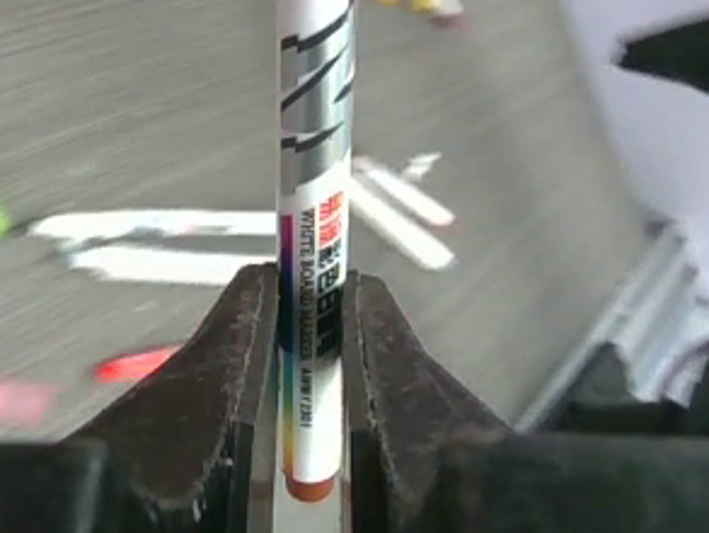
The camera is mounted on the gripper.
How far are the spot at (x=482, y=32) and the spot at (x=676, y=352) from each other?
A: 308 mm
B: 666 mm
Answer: A: 308 mm
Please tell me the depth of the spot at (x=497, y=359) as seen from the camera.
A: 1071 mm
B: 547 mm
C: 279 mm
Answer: B: 547 mm
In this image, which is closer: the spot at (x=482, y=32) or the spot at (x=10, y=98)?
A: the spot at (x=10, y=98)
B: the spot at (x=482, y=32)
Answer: A: the spot at (x=10, y=98)
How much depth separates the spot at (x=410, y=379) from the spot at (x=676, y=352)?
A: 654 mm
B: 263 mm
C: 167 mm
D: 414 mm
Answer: A: 654 mm
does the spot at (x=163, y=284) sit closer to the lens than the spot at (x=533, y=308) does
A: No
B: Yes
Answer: B: Yes
